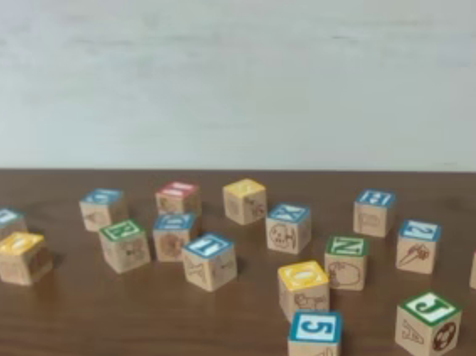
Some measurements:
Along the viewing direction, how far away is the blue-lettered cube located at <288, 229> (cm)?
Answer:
Roughly 45.6cm
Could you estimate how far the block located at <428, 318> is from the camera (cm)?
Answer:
Roughly 34.1cm
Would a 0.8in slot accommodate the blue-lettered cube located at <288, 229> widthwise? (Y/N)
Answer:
N
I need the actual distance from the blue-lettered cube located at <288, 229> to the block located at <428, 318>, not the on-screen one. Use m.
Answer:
Roughly 0.159m
